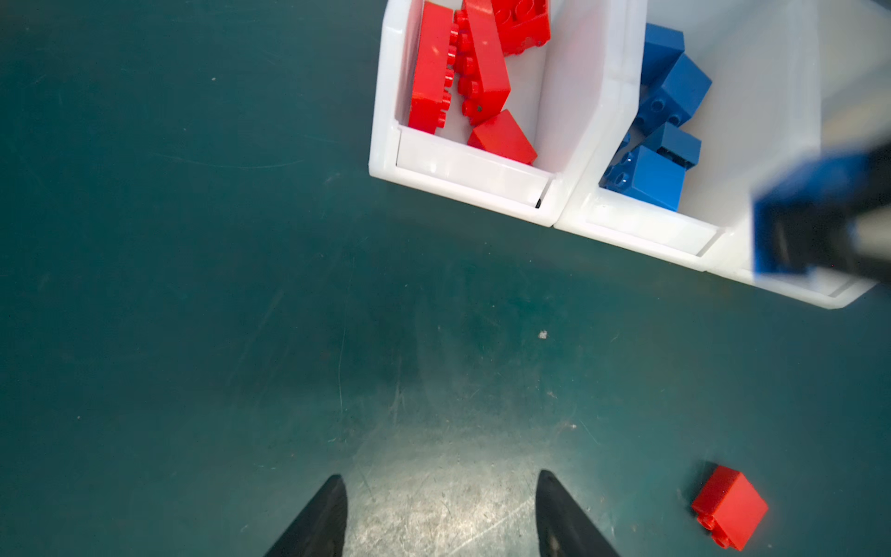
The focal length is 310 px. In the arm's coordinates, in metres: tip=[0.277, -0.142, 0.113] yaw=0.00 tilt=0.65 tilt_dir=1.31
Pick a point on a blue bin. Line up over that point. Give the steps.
Blue bin: at (650, 231)
Where the gripper would land: (409, 402)
Error right in the image ≈ 0.151 m
Error up in the image ≈ 0.101 m
Image right, in the arm's axes = (cos(yaw), sin(yaw)) = (cos(0.00), sin(0.00)) = (1.000, 0.000)
Image up, in the arm's axes = (-sin(yaw), cos(yaw)) = (0.000, 1.000)
Move = error right × image right + error up × image up = 0.151 × (1.000, 0.000) + 0.101 × (0.000, 1.000) = (0.151, 0.101) m
Target = tip + move = (0.277, -0.142) + (0.151, 0.101) = (0.428, -0.041) m
Distance to move = √(0.151² + 0.101²) = 0.182 m
Lined up before moving (within 0.02 m)? 0.182 ≥ 0.02, so no
